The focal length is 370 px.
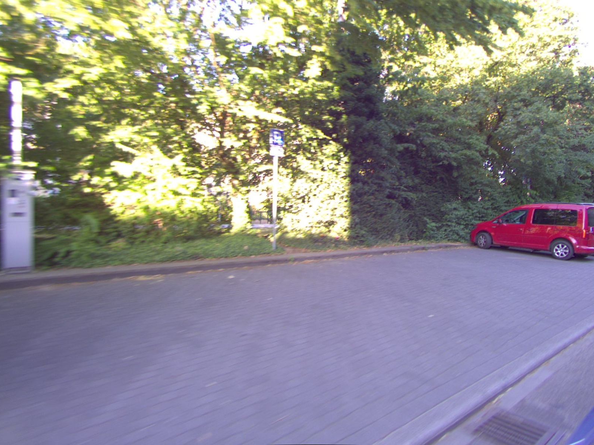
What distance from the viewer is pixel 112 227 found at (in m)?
8.51

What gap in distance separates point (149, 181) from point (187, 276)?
296cm

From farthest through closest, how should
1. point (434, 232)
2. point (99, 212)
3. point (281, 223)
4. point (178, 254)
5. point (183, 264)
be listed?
point (434, 232) > point (281, 223) > point (99, 212) > point (178, 254) > point (183, 264)

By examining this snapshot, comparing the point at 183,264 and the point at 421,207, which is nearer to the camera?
the point at 183,264

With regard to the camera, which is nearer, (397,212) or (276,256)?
(276,256)

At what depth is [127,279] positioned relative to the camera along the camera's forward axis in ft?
21.9

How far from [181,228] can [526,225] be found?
11.4 metres

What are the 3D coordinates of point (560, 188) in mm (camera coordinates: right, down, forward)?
(15560, -1957, 21017)

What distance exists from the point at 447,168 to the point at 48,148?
14.4 meters

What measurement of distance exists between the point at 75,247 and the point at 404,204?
10986mm

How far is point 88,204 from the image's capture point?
1001 centimetres

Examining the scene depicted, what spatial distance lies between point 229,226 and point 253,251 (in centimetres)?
326

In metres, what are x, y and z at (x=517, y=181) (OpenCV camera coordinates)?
(11.48, -2.04, 18.64)

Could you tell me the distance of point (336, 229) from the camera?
1162 centimetres

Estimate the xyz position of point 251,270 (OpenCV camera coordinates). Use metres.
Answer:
(-0.96, 0.98, 7.84)

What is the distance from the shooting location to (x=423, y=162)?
14228mm

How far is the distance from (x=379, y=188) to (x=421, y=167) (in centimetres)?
227

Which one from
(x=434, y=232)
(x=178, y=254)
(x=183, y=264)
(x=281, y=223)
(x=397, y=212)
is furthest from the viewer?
(x=434, y=232)

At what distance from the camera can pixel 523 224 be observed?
12.7 metres

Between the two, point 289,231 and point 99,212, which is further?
point 289,231

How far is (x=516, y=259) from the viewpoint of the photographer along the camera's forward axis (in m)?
10.9

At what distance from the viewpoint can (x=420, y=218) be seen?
14213 millimetres

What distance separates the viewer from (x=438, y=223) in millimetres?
14780
